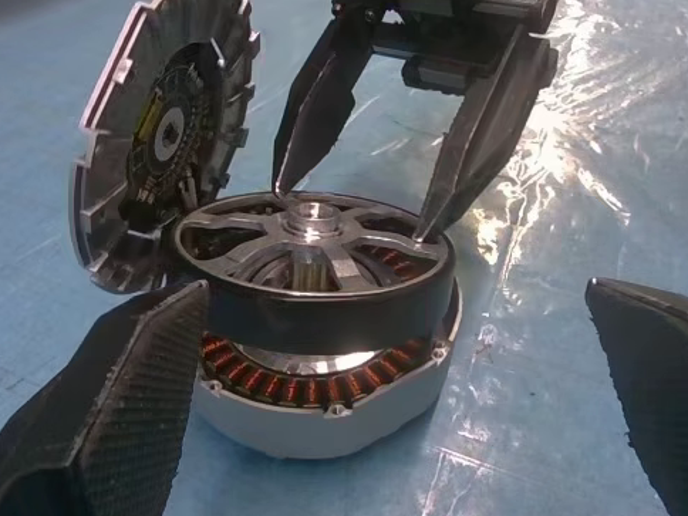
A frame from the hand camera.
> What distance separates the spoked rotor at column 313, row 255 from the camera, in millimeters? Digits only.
158
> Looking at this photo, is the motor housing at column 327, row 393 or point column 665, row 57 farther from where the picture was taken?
point column 665, row 57
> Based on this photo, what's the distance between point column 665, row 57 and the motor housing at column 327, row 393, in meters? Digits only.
0.402
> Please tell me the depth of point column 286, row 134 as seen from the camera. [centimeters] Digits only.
18.8
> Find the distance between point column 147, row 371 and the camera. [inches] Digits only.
3.0
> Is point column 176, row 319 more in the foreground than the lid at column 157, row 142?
yes
